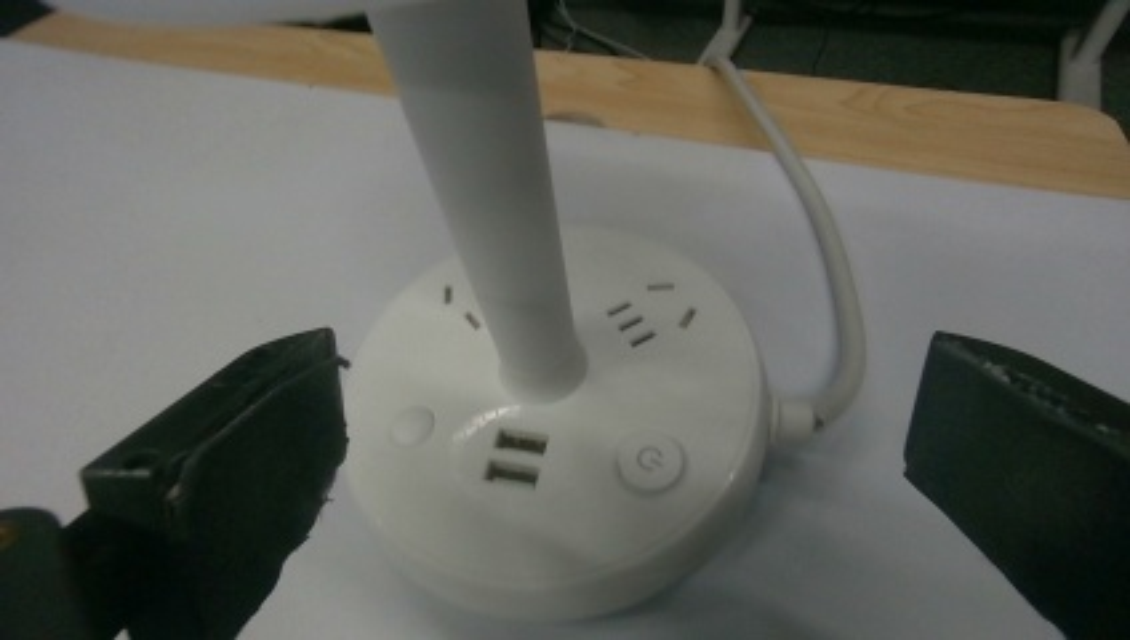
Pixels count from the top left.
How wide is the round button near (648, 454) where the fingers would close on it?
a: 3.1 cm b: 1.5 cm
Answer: b
